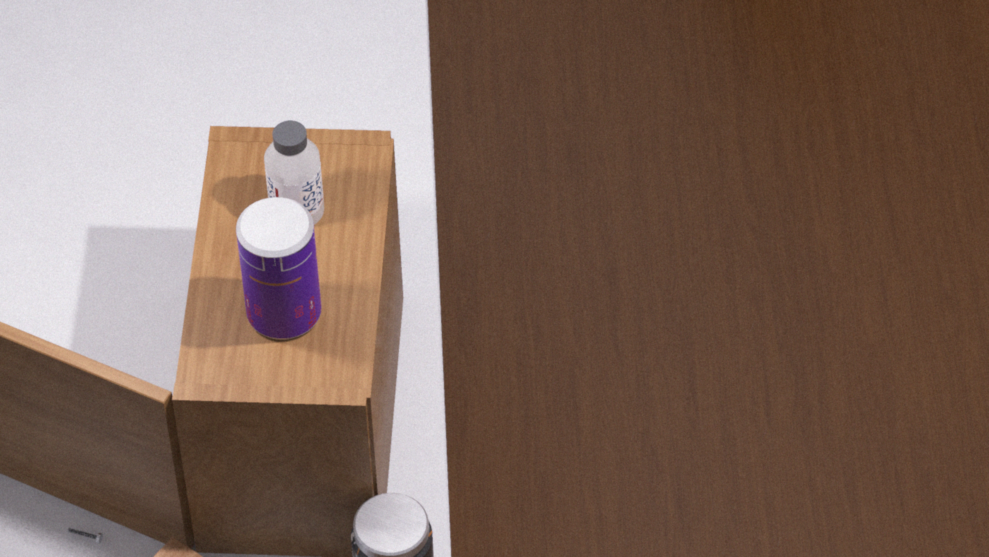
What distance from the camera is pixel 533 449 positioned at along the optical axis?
4121 millimetres

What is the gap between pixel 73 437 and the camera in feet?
9.41

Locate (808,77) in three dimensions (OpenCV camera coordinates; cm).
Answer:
(44.4, -28.4, 451.4)

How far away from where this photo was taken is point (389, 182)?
2897 mm

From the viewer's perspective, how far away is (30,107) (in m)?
3.28

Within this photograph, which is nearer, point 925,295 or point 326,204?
point 326,204

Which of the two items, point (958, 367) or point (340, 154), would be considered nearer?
point (340, 154)

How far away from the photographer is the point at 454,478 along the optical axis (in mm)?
4095

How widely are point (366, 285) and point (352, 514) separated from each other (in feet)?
0.70

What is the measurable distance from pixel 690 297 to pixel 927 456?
394 mm

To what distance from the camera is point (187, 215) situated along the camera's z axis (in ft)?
10.45

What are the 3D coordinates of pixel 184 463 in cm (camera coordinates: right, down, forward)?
(-27.5, 16.3, 282.2)

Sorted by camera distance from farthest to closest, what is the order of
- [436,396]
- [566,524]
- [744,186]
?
[744,186] > [566,524] > [436,396]

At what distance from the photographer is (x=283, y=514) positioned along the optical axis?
9.444 feet

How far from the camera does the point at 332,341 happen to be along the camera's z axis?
2785 millimetres

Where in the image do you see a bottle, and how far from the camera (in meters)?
(294, 167), 2.803 meters

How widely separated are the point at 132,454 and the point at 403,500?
0.804 ft

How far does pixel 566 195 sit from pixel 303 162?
5.260 feet
